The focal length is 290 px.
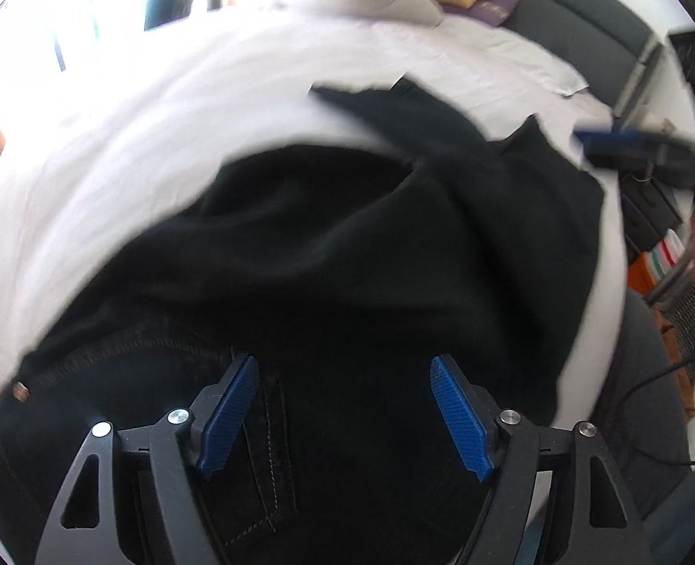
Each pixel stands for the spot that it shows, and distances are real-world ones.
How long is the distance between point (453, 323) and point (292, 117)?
245 millimetres

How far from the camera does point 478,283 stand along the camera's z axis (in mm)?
172

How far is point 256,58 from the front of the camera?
35.8 cm

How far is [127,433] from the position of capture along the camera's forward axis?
0.198 feet

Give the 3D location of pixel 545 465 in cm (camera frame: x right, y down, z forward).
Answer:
(6.0, 5.5, 5.9)

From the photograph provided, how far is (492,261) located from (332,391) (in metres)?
0.136

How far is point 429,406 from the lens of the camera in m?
0.139

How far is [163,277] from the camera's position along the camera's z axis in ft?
0.470

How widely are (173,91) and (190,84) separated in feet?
0.084

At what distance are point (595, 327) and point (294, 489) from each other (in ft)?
0.810

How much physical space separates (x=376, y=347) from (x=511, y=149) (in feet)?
0.972

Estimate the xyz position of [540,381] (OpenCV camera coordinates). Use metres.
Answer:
(0.123, 0.063, 0.149)

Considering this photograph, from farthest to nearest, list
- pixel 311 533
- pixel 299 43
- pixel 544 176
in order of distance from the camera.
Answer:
1. pixel 299 43
2. pixel 544 176
3. pixel 311 533

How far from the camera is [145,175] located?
20.1cm

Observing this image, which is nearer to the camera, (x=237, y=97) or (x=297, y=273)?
(x=297, y=273)

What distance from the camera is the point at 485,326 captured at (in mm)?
159

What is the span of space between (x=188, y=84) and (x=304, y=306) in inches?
15.54

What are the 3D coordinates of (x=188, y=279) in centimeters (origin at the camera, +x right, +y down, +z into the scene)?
(-8.6, -0.2, 14.2)

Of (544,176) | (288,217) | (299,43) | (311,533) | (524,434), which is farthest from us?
(299,43)

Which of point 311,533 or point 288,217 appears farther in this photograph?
point 288,217

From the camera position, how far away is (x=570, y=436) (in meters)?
0.063

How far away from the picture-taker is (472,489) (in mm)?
115

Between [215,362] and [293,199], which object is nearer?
[215,362]
